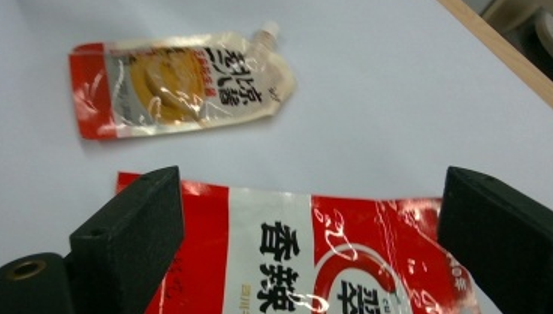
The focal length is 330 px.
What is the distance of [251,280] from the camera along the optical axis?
7.26 inches

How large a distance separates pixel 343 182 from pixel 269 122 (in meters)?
0.073

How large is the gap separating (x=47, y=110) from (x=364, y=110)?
24.0 cm

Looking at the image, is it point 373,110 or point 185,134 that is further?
point 373,110

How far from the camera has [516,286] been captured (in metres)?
0.070

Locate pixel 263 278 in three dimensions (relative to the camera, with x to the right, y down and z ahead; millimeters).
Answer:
(-7, 71, 188)

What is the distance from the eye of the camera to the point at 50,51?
248mm

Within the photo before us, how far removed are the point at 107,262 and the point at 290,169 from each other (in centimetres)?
18.2

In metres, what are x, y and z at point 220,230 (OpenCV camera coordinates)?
(-0.033, 0.043, 0.192)

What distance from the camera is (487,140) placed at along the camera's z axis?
0.300 m

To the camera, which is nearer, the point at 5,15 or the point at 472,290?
the point at 472,290

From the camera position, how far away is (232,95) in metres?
0.250

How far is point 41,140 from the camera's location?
8.31 inches

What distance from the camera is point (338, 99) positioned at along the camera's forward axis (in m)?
0.286

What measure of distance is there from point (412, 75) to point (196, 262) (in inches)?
10.65

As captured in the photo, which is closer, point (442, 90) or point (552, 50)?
point (442, 90)

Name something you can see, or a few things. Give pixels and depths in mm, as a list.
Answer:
- red pouch (326, 281): 199 mm

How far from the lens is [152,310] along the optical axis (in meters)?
0.156
